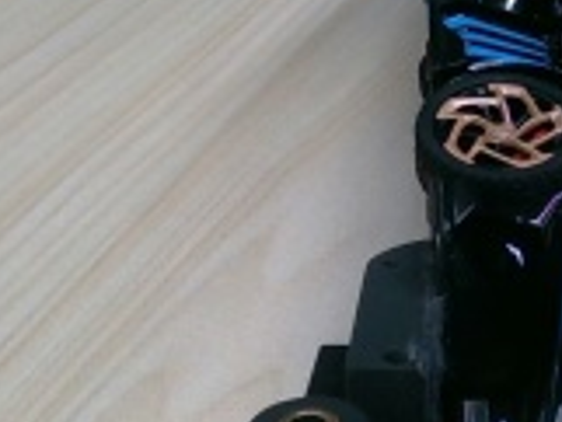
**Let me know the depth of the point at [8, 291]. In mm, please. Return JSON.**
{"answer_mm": 181}

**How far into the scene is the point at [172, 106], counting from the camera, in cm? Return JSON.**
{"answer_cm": 21.8}

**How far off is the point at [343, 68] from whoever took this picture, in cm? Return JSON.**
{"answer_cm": 21.7}

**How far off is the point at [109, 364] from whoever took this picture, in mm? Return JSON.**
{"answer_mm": 162}

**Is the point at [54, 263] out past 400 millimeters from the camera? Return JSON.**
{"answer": false}

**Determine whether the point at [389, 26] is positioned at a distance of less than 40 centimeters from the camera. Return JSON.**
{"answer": true}

